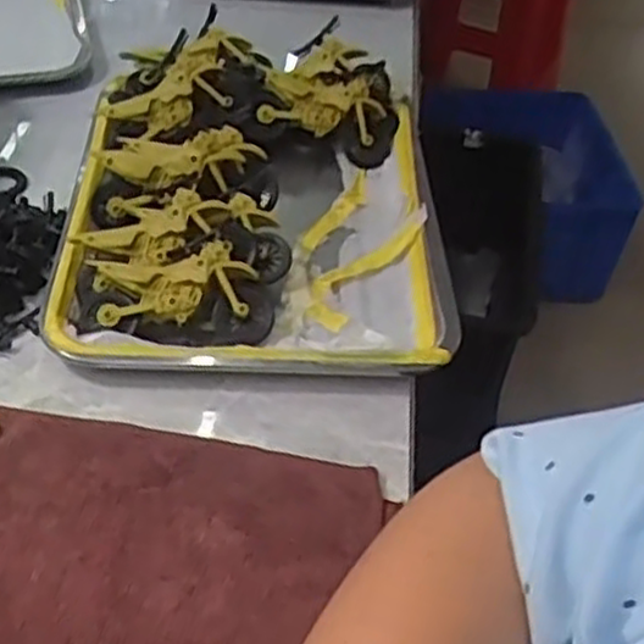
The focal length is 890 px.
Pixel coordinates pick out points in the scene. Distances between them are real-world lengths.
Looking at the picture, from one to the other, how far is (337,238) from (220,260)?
12.0 cm

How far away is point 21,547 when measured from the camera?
17.37 inches

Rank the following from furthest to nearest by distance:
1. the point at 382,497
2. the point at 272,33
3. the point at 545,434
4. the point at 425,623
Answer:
the point at 272,33 → the point at 382,497 → the point at 545,434 → the point at 425,623

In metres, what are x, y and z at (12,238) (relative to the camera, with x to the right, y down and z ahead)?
(-0.207, -0.056, 0.579)

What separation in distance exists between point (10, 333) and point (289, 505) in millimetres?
218

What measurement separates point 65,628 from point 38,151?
436mm

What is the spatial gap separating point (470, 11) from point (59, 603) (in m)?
2.118

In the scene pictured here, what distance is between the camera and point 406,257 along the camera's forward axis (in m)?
0.625

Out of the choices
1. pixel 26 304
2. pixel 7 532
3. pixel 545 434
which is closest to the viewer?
pixel 545 434

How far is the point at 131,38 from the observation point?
38.34 inches

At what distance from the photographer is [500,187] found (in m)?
1.453

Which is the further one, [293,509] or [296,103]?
[296,103]

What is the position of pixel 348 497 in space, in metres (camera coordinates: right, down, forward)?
(0.013, 0.095, 0.485)

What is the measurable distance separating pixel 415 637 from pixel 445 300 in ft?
0.917

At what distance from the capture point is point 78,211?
1.997 ft

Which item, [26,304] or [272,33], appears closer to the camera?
[26,304]

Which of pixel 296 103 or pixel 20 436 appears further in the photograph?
pixel 296 103

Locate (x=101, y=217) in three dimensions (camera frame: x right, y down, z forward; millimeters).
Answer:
(-158, -75, 628)

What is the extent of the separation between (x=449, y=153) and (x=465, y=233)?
222mm

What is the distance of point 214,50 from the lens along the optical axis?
0.723 metres

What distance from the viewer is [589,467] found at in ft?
1.141

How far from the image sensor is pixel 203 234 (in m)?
0.578

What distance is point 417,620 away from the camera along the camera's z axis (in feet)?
1.121
